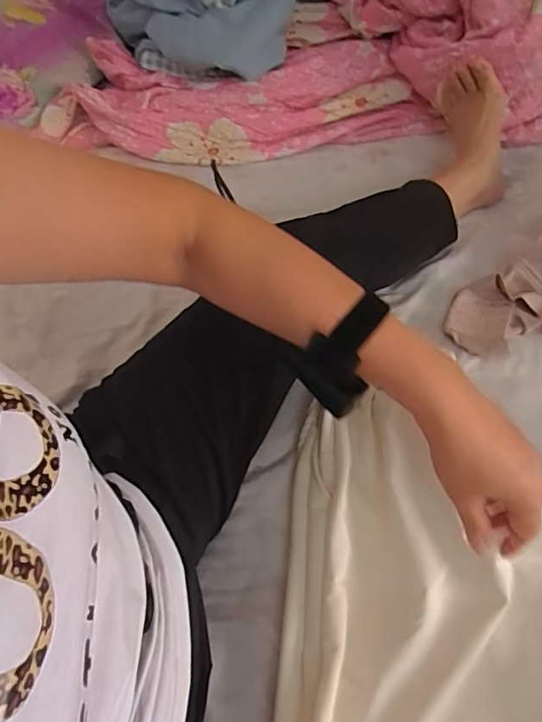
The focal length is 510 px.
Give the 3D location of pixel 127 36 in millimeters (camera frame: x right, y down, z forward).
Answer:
(-245, -558, 820)

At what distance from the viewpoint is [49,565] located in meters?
0.217

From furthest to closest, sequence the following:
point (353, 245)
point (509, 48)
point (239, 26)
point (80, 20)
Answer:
point (80, 20), point (239, 26), point (509, 48), point (353, 245)

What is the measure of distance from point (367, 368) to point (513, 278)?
0.401 m

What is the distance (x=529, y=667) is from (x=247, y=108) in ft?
2.481

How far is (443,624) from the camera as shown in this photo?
48.2 centimetres

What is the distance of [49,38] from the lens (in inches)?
31.72

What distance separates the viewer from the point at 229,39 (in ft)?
2.349

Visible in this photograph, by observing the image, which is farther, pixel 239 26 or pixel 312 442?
pixel 239 26

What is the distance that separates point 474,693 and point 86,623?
1.248ft

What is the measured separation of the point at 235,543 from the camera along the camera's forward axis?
21.87 inches

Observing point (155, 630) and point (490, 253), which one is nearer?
point (155, 630)

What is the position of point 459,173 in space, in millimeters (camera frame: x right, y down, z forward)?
(268, -269, 681)

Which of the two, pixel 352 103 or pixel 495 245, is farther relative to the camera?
pixel 352 103

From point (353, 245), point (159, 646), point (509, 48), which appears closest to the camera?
point (159, 646)

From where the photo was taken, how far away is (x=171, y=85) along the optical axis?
2.540 ft

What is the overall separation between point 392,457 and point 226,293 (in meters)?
0.267

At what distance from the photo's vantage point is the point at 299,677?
48.3 cm

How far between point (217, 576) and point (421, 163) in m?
0.627

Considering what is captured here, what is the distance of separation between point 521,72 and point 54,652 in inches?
31.55

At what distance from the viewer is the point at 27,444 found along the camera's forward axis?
0.733 ft

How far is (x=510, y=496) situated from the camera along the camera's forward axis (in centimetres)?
34.4

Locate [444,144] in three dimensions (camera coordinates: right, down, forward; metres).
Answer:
(0.273, -0.342, 0.745)
